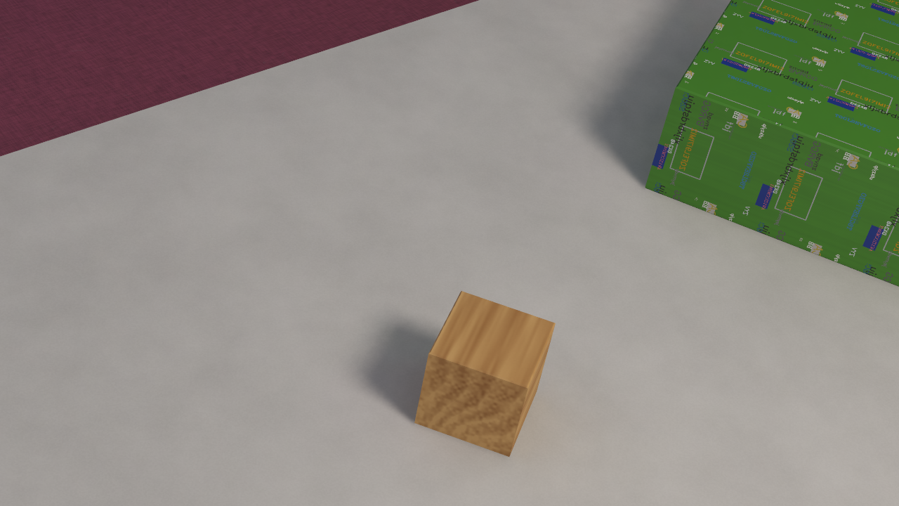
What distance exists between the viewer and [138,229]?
0.62 metres

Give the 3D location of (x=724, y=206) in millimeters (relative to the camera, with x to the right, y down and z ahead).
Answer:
(130, -22, 689)

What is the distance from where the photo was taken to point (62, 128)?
174.2 centimetres

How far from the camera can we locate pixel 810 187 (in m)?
0.67

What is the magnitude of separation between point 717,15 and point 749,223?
0.646 feet

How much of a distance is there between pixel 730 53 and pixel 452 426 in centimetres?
25.0

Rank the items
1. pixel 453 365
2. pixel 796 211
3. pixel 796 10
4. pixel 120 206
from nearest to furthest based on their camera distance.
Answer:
pixel 453 365 → pixel 120 206 → pixel 796 211 → pixel 796 10

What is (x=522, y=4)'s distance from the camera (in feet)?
2.68

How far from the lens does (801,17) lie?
0.73 meters

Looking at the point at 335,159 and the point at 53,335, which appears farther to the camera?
the point at 335,159

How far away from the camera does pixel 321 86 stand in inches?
28.57

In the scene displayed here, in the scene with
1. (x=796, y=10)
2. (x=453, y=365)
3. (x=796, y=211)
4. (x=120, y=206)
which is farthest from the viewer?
(x=796, y=10)

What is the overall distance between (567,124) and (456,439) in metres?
0.23

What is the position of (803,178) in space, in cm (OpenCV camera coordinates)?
(16.1, -3.4, 66.3)

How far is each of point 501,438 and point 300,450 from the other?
76mm

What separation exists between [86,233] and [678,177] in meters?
0.27

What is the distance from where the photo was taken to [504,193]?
68.2 centimetres

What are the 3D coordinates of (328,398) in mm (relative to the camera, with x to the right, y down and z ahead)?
(-47, 57, 565)

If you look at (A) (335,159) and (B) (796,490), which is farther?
(A) (335,159)

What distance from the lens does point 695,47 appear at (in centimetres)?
81.1

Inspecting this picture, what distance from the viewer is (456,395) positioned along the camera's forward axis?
54.6cm

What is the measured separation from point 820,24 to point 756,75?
2.77 inches

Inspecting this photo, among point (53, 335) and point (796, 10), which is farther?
point (796, 10)
